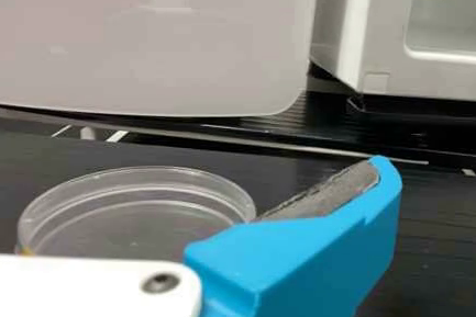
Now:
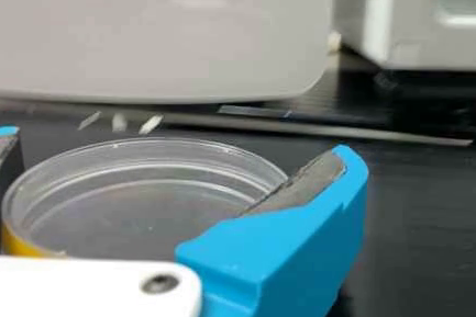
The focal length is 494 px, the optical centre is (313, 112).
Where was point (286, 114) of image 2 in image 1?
[265, 131]
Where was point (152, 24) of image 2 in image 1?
[145, 44]
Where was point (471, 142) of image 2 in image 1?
[427, 163]
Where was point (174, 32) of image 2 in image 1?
[165, 52]
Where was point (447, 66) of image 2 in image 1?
[410, 94]
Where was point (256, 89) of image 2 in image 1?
[238, 107]
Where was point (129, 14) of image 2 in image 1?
[124, 34]
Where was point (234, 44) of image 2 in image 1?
[221, 66]
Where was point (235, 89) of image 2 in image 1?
[219, 107]
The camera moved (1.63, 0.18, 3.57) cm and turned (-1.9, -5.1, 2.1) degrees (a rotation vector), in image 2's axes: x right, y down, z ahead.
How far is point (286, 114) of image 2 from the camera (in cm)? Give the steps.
Match in image 1: (265, 131)
Lens distortion: small
Corrected for the turn = (265, 131) rotated by (1.9, 5.1, -2.1) degrees = (310, 115)
Disparity in x = 310 − 286 = 24 px
Pixels from centre = 310 − 313 = -3 px
Depth = (focal length × move right − pixels from centre × move ahead) / disparity = (494 × 1.63 − (-3) × 3.57) / 24 = (805.22 − (-10.71)) / 24 = 815.93 / 24 = 34.0 cm
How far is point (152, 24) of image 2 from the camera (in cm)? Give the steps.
Match in image 1: (145, 44)
Lens distortion: small
Corrected for the turn = (145, 44) rotated by (1.9, 5.1, -2.1) degrees = (189, 34)
Disparity in x = 189 − 152 = 37 px
Pixels from centre = 189 − 313 = -124 px
Depth = (focal length × move right − pixels from centre × move ahead) / disparity = (494 × 1.63 − (-124) × 3.57) / 37 = (805.22 − (-442.68)) / 37 = 1247.9 / 37 = 33.7 cm
